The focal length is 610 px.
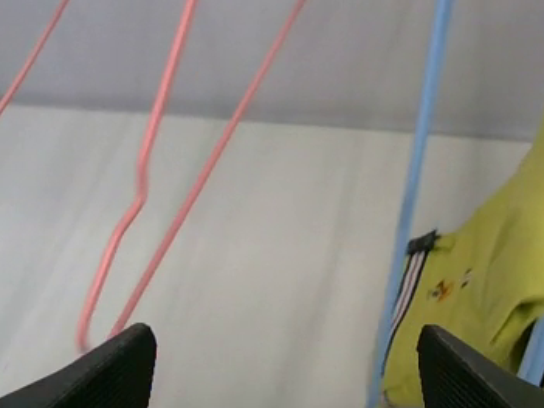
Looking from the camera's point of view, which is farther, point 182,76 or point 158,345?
point 182,76

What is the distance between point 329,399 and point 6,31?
615mm

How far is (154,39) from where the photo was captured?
754 millimetres

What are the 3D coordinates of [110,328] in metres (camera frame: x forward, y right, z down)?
(0.620, -0.166, 0.128)

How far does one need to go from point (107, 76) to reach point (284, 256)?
36.1 centimetres

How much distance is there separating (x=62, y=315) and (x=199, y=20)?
1.190 ft

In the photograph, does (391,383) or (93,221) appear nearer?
(391,383)

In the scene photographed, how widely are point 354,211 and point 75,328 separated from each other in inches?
12.73

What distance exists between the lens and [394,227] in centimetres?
65.4

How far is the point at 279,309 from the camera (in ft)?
1.985

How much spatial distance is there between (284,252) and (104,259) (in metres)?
0.193

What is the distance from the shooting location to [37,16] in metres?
0.773

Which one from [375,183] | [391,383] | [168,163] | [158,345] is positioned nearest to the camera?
[391,383]

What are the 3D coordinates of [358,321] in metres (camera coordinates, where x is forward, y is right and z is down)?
(0.582, 0.085, 0.115)

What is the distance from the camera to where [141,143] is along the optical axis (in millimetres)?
771

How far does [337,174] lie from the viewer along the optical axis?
71.8 centimetres

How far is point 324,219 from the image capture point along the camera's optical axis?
675 mm

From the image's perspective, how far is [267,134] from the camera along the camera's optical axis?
78.1cm

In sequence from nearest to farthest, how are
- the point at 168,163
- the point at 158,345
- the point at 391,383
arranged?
1. the point at 391,383
2. the point at 158,345
3. the point at 168,163

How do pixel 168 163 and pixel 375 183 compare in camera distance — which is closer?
pixel 375 183

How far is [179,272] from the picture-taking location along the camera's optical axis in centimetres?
65.4

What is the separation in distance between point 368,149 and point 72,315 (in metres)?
0.388

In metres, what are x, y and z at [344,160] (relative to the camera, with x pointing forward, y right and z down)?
(0.732, 0.087, -0.051)
